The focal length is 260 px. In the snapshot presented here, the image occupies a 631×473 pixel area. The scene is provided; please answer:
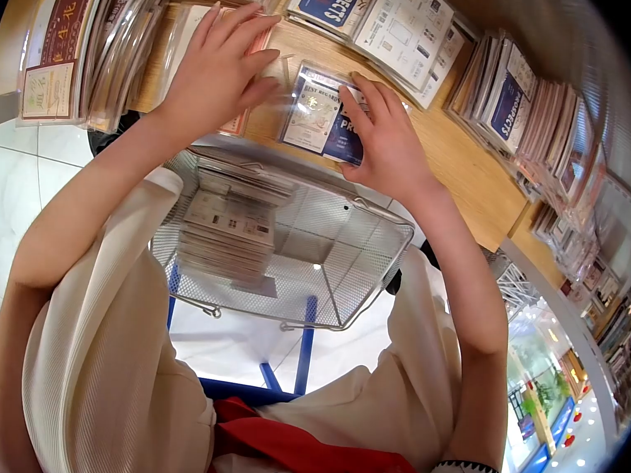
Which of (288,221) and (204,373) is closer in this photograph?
(288,221)

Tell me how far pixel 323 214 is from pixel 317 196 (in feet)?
0.139

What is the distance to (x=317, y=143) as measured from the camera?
29.2 centimetres

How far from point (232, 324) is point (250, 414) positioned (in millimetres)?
344

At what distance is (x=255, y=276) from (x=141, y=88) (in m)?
0.333

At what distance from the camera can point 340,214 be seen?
505mm

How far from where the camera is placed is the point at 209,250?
0.376 metres

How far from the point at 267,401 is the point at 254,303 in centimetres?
25.8

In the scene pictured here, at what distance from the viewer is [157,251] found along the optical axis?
36.5 centimetres

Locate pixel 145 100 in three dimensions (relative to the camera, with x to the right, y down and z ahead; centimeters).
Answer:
(-20.3, -17.1, 22.9)

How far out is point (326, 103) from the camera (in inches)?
10.50

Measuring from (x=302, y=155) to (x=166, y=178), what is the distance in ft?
0.556

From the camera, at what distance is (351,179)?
29.1cm

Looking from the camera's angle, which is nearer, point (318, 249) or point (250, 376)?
point (318, 249)

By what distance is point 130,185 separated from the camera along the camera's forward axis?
0.571 feet

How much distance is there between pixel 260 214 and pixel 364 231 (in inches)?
8.74

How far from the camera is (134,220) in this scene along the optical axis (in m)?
0.178

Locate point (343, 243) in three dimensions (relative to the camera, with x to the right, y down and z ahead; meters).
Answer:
(0.059, 0.015, 0.534)

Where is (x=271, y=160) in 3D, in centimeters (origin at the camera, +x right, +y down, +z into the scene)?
(-7.2, -12.7, 40.6)

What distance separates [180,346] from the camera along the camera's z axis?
64.4cm
